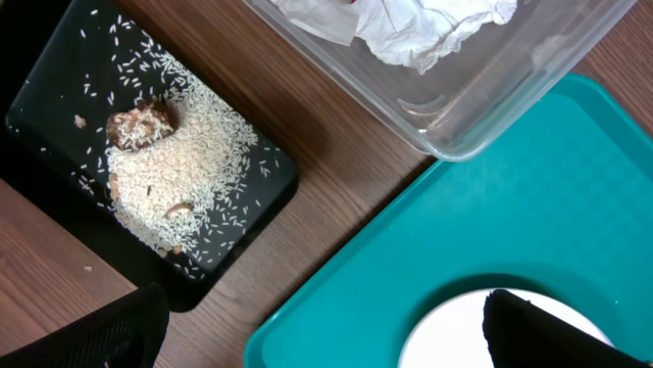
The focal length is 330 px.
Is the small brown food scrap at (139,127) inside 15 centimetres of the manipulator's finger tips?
No
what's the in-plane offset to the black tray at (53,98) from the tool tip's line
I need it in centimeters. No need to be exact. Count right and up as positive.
(-26, 1)
